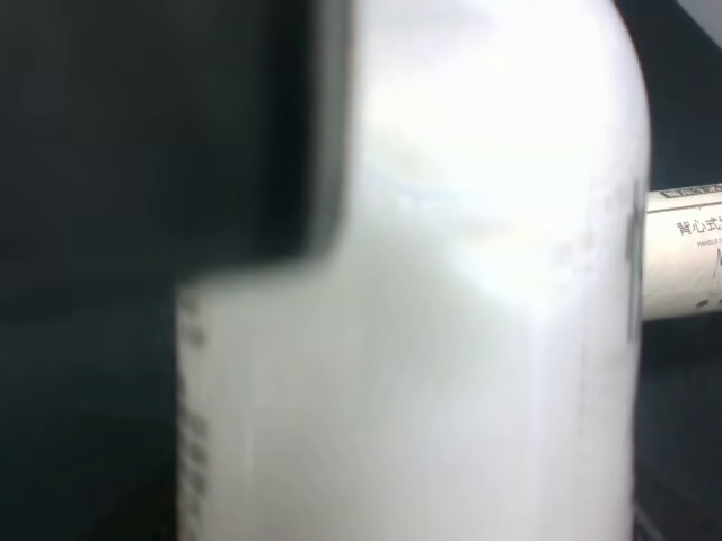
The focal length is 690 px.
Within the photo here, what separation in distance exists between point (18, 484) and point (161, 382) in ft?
0.250

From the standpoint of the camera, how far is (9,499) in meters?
0.316

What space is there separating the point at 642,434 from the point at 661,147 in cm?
18.6

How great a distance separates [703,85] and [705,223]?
0.571 feet

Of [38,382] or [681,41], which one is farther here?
[681,41]

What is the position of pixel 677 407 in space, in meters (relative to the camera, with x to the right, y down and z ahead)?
(0.166, 0.072, 0.367)

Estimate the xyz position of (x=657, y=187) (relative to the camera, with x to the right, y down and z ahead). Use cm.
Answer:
(18.0, -5.1, 42.4)

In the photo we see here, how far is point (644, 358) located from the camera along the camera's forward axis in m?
0.375

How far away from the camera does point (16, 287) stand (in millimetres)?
350

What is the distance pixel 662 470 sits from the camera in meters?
0.353

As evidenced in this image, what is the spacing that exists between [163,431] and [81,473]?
40mm

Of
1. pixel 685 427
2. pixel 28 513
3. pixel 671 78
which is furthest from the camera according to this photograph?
pixel 671 78

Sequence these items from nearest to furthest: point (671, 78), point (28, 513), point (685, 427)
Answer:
1. point (28, 513)
2. point (685, 427)
3. point (671, 78)

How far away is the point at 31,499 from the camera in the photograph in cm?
31.7

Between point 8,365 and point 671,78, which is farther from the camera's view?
point 671,78

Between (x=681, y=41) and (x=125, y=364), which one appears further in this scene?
(x=681, y=41)

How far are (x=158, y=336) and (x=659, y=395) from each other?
26.4cm

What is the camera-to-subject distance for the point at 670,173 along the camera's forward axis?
43.0 cm

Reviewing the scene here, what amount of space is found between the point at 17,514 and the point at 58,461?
0.090 feet

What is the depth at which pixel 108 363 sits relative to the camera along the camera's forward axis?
0.345 m

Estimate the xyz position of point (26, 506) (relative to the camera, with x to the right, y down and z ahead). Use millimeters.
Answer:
(-153, 107, 316)

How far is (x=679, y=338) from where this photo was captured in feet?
1.256

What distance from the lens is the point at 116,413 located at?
0.336m
